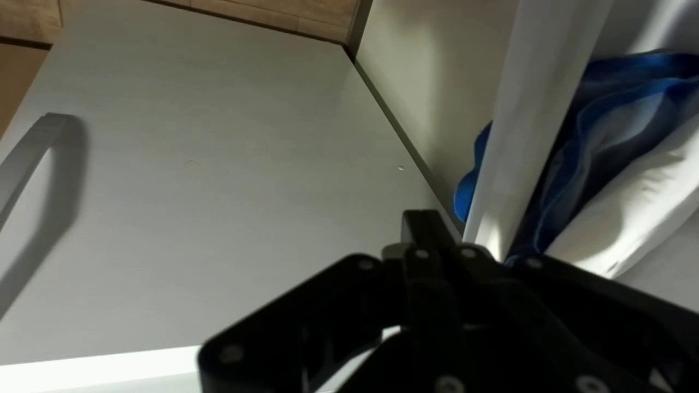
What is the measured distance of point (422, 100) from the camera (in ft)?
3.402

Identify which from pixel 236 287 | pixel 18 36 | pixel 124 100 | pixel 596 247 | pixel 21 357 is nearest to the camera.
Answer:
pixel 596 247

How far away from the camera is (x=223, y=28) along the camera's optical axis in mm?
1185

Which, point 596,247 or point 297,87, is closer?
point 596,247

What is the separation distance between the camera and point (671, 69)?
0.208 m

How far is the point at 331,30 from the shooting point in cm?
146.3

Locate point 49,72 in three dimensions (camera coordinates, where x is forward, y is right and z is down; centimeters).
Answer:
(76.1, -57.4, -23.8)

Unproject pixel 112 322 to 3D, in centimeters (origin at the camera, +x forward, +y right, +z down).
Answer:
(45.1, -27.0, 14.2)

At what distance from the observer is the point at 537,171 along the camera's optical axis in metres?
0.179

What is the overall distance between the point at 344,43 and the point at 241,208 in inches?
41.05

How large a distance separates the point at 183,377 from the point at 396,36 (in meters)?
1.222

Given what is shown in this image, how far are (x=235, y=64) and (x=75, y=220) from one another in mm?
632

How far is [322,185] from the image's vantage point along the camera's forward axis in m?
0.766

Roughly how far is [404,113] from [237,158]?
21.01 inches

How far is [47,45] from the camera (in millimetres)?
1222

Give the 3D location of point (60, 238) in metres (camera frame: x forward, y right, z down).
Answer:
(0.508, -0.369, 0.053)

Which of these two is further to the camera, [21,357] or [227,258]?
[227,258]

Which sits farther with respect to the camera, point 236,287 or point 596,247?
point 236,287

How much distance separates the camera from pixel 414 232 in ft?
0.478

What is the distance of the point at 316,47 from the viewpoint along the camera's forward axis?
133.0 centimetres

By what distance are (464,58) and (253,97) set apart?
1.612 ft

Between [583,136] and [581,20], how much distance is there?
0.212 ft

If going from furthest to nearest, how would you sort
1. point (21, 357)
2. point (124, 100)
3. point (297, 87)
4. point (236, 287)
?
point (297, 87)
point (124, 100)
point (236, 287)
point (21, 357)
